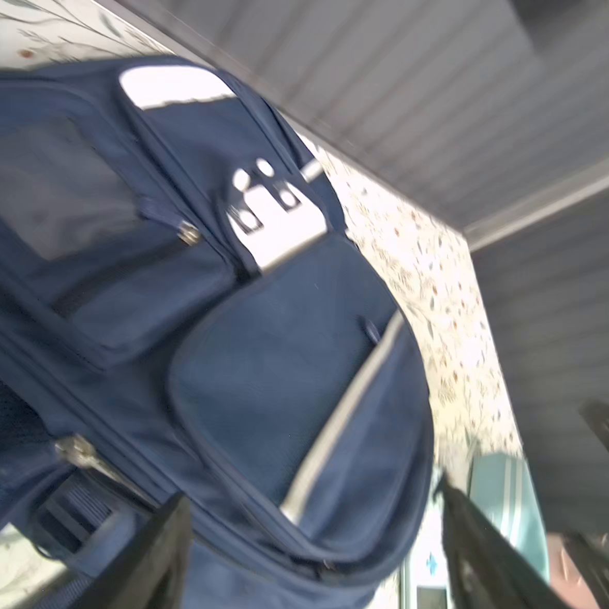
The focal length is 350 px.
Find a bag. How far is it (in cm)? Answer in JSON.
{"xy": [91, 345], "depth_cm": 17.2}
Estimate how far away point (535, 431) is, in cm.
72.3
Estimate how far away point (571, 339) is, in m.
0.696
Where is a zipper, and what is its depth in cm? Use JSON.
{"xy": [94, 283], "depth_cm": 18.4}
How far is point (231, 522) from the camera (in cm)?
16.9
